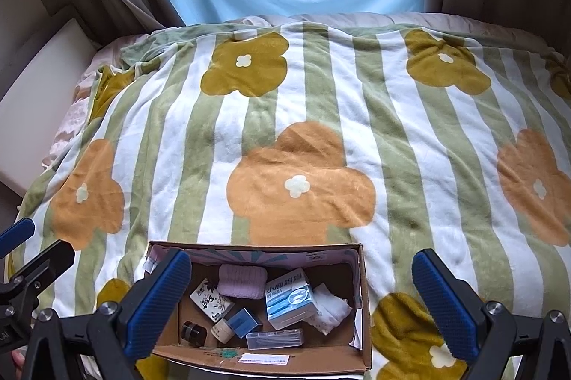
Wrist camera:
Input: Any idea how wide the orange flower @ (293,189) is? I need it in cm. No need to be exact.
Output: 20 centimetres
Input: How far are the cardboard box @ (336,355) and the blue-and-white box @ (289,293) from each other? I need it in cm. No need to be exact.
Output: 11 centimetres
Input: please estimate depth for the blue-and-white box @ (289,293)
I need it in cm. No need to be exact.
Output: 34 centimetres
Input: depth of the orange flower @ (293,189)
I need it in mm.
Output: 472 millimetres
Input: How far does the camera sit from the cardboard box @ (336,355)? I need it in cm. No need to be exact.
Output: 29 centimetres
